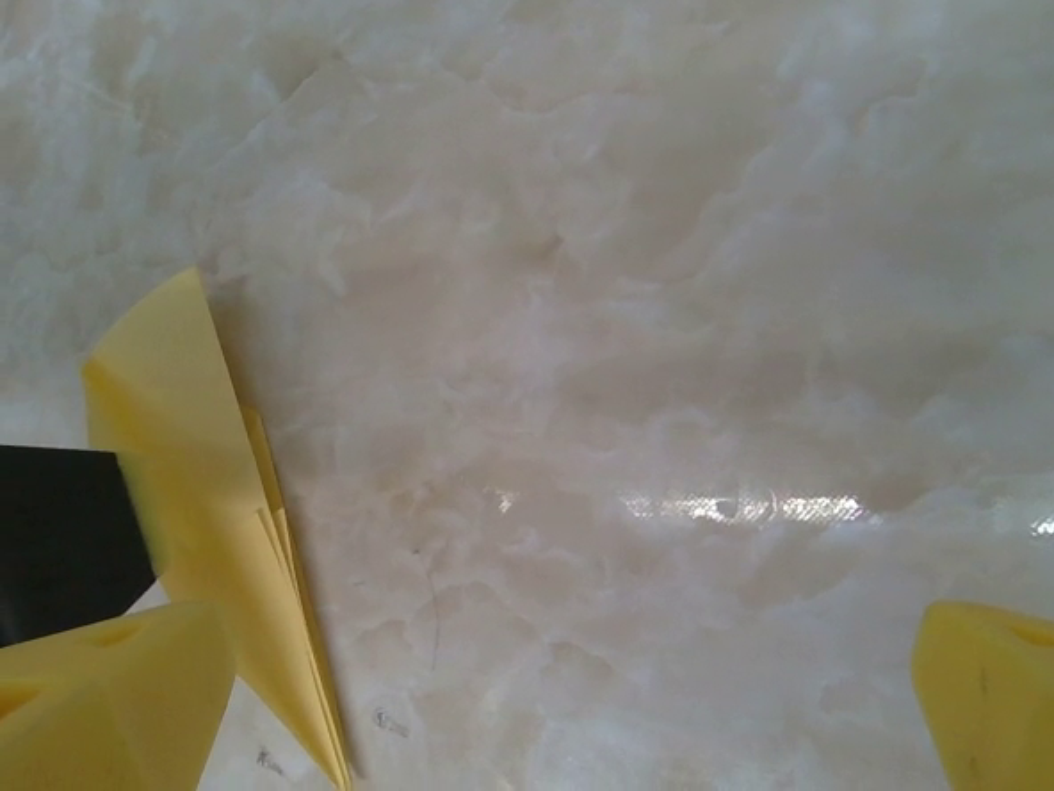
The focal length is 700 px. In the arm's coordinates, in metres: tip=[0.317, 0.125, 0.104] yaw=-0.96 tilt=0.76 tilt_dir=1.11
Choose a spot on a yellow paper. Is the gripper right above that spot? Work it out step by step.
Yellow paper: at (164, 408)
Spot straight below the gripper: (725, 578)
Offset right in the picture ≈ -0.204 m
Offset up in the picture ≈ 0.055 m
Picture right, in the arm's axes = (cos(yaw), sin(yaw)) = (cos(-0.96), sin(-0.96)) = (0.574, -0.819)
Picture up, in the arm's axes = (-sin(yaw), cos(yaw)) = (0.819, 0.574)
Move = offset right * picture right + offset up * picture up = -0.204 * (0.574, -0.819) + 0.055 * (0.819, 0.574) = (-0.072, 0.199) m
Target = tip + move = (0.317, 0.125) + (-0.072, 0.199) = (0.245, 0.324) m
Length of the move = sqrt((-0.072)^2 + 0.199^2) = 0.212 m
Lined up (within 0.02 m)? 0.212 >= 0.02, so no
